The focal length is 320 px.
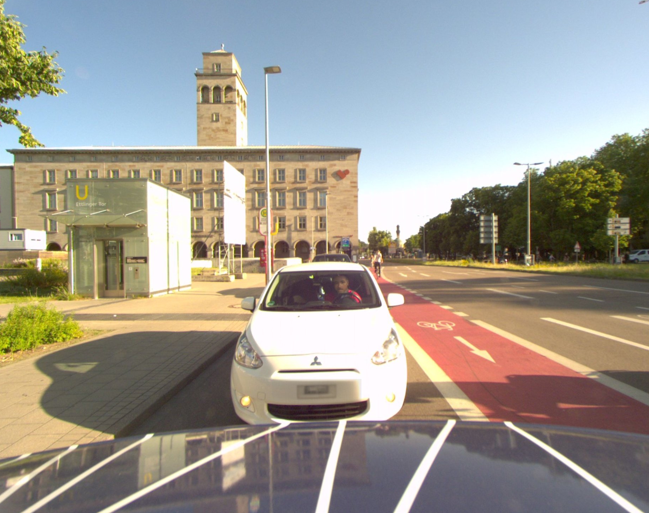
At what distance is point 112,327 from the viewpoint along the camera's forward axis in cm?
768

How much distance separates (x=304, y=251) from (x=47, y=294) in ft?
155

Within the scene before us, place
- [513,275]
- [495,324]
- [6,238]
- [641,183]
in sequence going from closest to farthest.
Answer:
[495,324]
[513,275]
[6,238]
[641,183]

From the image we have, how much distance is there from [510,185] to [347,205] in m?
43.2

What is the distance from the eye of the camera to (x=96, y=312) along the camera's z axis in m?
9.62

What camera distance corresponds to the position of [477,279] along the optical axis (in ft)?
60.5

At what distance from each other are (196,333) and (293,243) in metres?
49.7

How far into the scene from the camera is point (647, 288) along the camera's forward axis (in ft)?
38.5

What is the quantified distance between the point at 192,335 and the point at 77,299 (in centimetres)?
773

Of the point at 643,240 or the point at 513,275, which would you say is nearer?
the point at 513,275

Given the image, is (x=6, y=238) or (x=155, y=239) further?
(x=6, y=238)

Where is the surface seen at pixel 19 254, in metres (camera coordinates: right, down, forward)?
(-40.36, -0.28, 45.43)

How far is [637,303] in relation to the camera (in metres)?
8.90

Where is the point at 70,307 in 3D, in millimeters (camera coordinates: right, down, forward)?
(-7939, 1625, 10647)

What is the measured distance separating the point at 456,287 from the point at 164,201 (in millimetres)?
13017

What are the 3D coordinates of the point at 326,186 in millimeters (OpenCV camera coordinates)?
(590, -12102, 56014)

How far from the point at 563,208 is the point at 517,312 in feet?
184

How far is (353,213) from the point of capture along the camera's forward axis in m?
55.9

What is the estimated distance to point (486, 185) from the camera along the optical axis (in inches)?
2874

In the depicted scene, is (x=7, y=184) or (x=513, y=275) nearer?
(x=513, y=275)

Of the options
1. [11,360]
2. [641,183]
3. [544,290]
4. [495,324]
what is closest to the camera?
[11,360]

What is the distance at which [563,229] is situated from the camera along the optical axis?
49.0m

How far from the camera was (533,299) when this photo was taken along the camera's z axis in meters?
10.4
